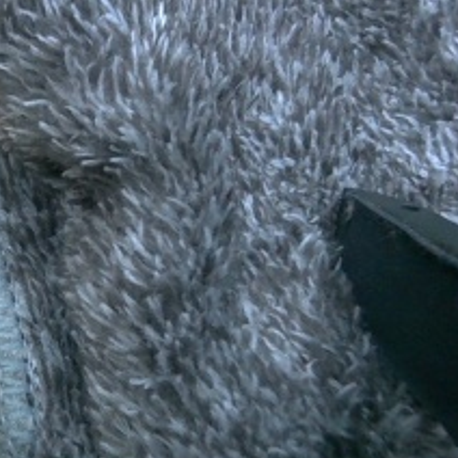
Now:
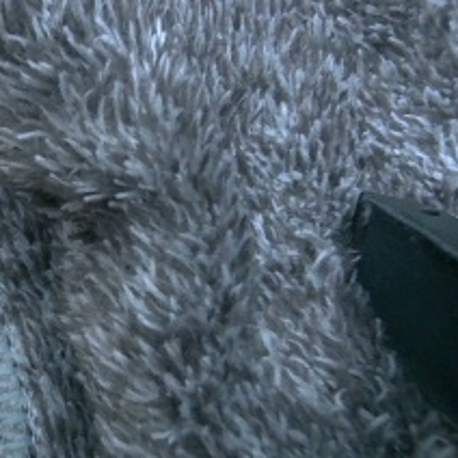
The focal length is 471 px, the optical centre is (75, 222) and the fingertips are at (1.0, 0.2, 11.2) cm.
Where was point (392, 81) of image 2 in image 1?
[384, 81]
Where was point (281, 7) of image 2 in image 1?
[283, 3]
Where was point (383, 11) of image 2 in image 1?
[379, 15]
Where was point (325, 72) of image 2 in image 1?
[321, 65]
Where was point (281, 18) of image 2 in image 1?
[282, 13]
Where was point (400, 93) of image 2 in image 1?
[392, 94]
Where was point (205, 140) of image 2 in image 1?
[196, 114]
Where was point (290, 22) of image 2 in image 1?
[290, 18]
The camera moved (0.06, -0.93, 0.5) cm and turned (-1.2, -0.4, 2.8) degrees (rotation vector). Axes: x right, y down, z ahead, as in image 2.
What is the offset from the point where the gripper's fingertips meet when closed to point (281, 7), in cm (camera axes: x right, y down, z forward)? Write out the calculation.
Match in image 1: (283, 3)
Lens distortion: small
Corrected for the turn = (283, 3) rotated by (1.2, 0.4, -2.8) degrees = (278, -20)
Disparity in y = -20 - 7 = -27 px
Pixels from centre = -20 - 222 = -242 px
Depth = (focal length * move down - pixels from centre * move ahead) / disparity = (471 * (-0.93) - (-242) * 0.5) / (-27) = (-438.03 - (-121)) / (-27) = -317.03 / (-27) = 11.7 cm
Right of the camera = (x - centre x) * depth / focal length = (281 - 75) * 11.7 / 471 = 5.1 cm
Down from the camera = (y - centre y) * depth / focal length = (7 - 222) * 11.7 / 471 = -5.3 cm
Offset = (right, down, depth) - fingertips = (5.1, -5.3, 11.7) - (1.0, 0.2, 11.2) = (4.1, -5.5, 0.5) cm
Between the fingers? no
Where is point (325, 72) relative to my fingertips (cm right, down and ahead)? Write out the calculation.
Match in image 1: (321, 65)
Lens distortion: small
Corrected for the turn = (321, 65) rotated by (1.2, 0.4, -2.8) degrees = (319, 41)
Disparity in y = 41 - 72 = -31 px
Pixels from centre = 41 - 222 = -181 px
Depth = (focal length * move down - pixels from centre * move ahead) / disparity = (471 * (-0.93) - (-181) * 0.5) / (-31) = (-438.03 - (-90.5)) / (-31) = -347.53 / (-31) = 11.2 cm
Right of the camera = (x - centre x) * depth / focal length = (325 - 75) * 11.2 / 471 = 5.9 cm
Down from the camera = (y - centre y) * depth / focal length = (72 - 222) * 11.2 / 471 = -3.6 cm
Offset = (right, down, depth) - fingertips = (5.9, -3.6, 11.2) - (1.0, 0.2, 11.2) = (4.9, -3.8, 0.0) cm
Between the fingers? no
